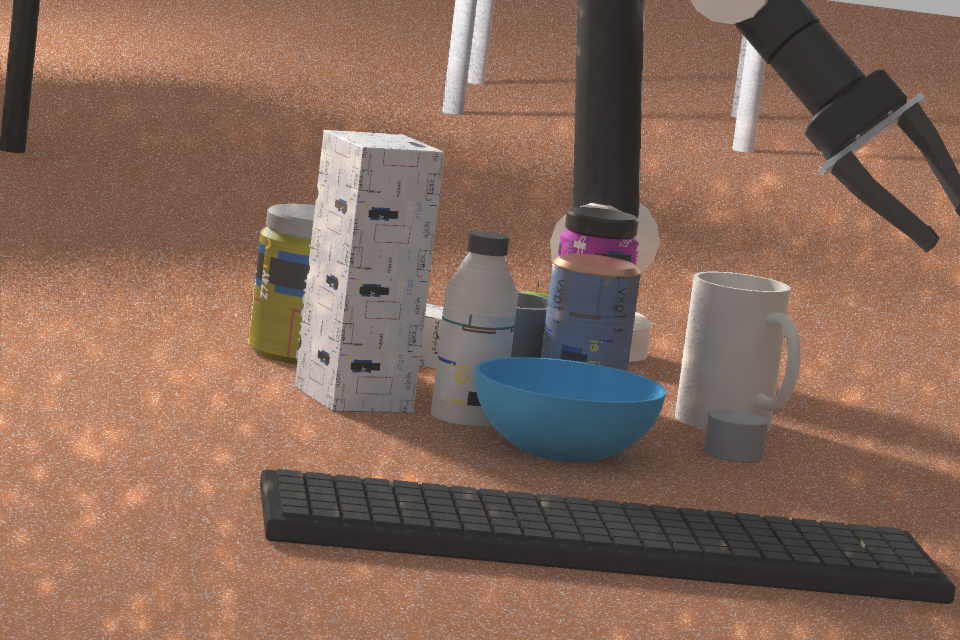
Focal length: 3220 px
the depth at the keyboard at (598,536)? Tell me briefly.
Approximately 2.02 m.
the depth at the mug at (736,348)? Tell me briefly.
Approximately 2.44 m.
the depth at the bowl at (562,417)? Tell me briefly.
Approximately 2.24 m.
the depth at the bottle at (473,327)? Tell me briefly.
Approximately 2.35 m.
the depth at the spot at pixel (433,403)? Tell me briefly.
Approximately 2.38 m.
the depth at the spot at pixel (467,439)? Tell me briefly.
Approximately 2.32 m.
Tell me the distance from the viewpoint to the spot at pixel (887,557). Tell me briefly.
Approximately 2.05 m.
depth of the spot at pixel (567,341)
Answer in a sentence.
It's 2.39 m away.
